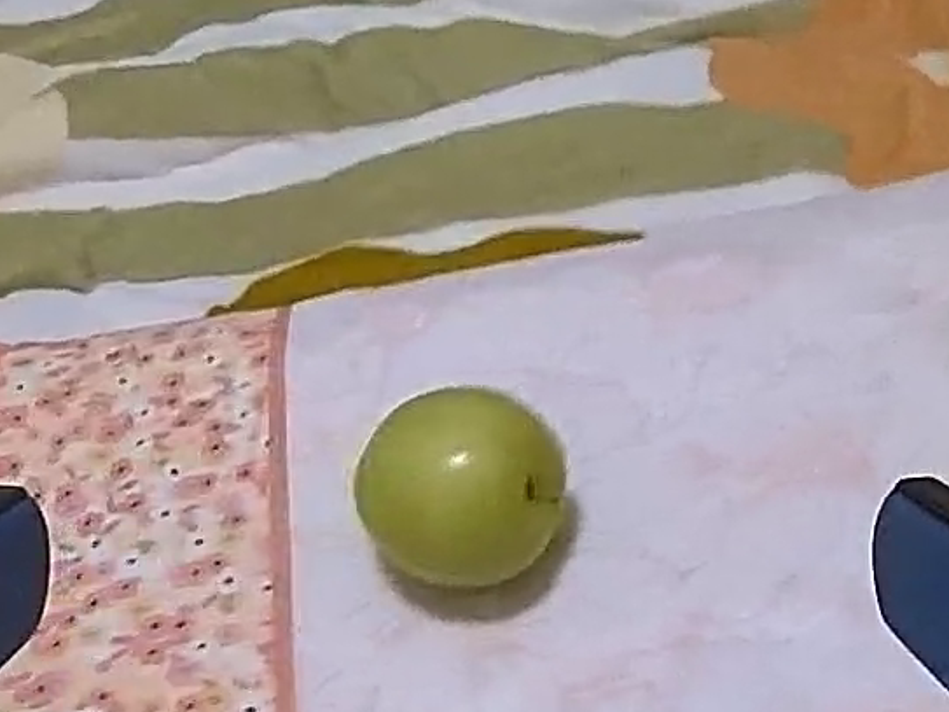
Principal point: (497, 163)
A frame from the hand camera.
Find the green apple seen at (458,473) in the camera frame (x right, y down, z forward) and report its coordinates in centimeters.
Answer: (-0.1, 7.0, 33.2)
